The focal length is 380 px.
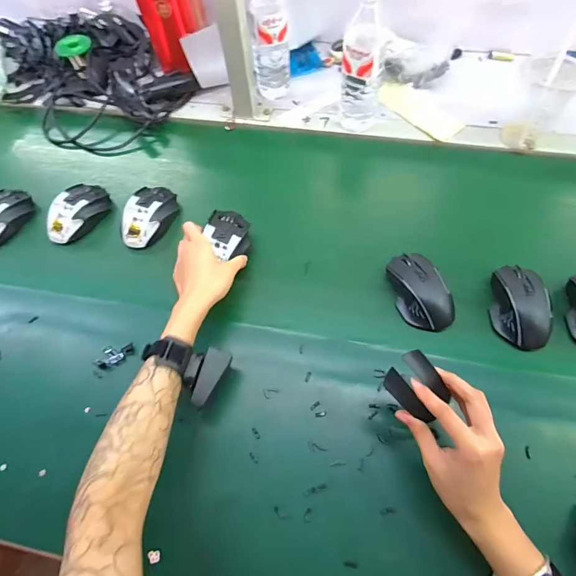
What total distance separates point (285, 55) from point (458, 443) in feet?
2.292

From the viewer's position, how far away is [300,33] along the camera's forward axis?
31.75 inches

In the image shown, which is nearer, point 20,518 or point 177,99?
point 20,518

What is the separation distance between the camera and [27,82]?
83.1 centimetres

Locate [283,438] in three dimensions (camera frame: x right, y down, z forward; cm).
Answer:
(-0.5, 18.0, 45.9)

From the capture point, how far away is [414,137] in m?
0.691

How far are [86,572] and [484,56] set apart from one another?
40.78 inches

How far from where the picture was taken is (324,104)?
2.453 ft

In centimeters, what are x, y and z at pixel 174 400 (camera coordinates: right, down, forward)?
(-12.4, 12.2, 41.7)

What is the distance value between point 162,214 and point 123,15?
0.583 meters

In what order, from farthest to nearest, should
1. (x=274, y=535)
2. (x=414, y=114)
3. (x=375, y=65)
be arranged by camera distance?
(x=414, y=114) > (x=375, y=65) > (x=274, y=535)

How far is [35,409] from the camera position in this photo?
489 millimetres

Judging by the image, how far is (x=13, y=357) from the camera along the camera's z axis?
1.733 feet

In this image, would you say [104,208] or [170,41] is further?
[170,41]

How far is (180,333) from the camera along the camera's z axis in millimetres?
448

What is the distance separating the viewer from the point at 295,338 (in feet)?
1.717

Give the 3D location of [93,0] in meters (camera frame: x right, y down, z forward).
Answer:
(-0.441, -0.652, 0.869)

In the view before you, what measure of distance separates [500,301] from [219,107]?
60.4 centimetres

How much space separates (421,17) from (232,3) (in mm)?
436

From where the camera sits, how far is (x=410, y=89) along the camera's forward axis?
29.30 inches

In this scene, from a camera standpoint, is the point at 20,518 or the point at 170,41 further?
the point at 170,41

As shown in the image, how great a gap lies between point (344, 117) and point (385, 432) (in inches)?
21.53

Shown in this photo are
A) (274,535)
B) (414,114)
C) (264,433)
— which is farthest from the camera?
(414,114)
